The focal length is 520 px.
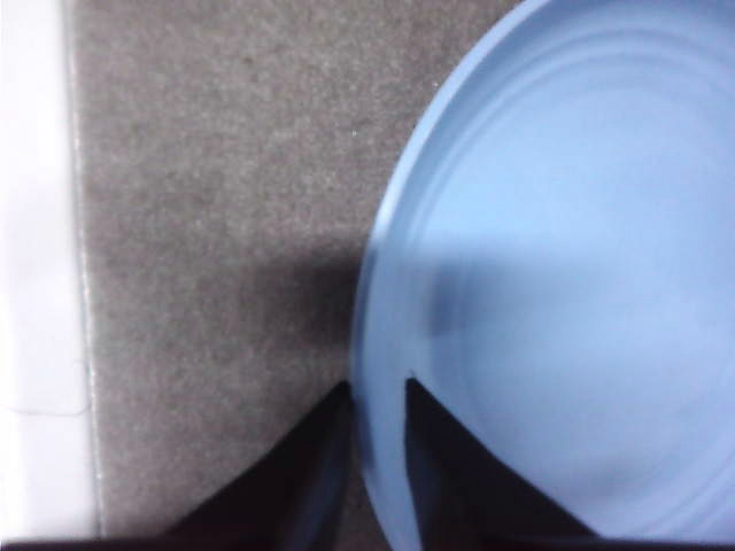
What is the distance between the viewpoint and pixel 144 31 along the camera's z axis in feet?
0.38

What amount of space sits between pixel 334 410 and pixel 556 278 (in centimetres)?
7.1

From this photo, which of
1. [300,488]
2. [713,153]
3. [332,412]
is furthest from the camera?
[713,153]

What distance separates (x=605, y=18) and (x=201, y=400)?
136mm

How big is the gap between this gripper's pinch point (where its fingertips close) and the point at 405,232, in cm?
4.0

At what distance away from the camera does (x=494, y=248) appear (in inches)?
5.21

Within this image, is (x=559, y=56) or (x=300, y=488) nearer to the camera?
(x=300, y=488)

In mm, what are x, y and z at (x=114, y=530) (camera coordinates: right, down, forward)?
(-64, 62, 126)

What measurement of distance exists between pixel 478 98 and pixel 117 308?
9.7cm

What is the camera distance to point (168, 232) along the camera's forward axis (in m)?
0.12

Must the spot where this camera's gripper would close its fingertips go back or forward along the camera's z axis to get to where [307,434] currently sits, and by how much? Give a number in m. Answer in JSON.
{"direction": "back", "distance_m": 0.029}

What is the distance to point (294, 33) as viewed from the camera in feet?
0.41

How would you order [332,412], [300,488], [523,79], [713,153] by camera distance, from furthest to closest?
1. [713,153]
2. [523,79]
3. [332,412]
4. [300,488]

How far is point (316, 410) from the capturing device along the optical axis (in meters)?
0.10

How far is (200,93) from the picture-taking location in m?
0.12

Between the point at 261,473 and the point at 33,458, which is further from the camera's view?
the point at 33,458

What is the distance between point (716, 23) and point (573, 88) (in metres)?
0.05

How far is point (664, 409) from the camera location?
0.15 meters

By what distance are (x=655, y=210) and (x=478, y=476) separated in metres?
0.10

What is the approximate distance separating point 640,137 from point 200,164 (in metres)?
0.11

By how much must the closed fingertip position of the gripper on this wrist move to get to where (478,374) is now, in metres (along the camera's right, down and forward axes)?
(0.025, -0.003, 0.011)

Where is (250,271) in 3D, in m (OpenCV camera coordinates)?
(-0.031, -0.001, 0.129)

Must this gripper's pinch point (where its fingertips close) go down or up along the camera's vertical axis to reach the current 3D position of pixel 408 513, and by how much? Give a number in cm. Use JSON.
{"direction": "down", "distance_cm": 2.5}

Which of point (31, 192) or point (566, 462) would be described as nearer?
point (31, 192)

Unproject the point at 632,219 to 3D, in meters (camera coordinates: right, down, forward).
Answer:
(0.070, -0.015, 0.143)

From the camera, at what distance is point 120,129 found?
0.380 feet

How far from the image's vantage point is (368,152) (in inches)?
5.33
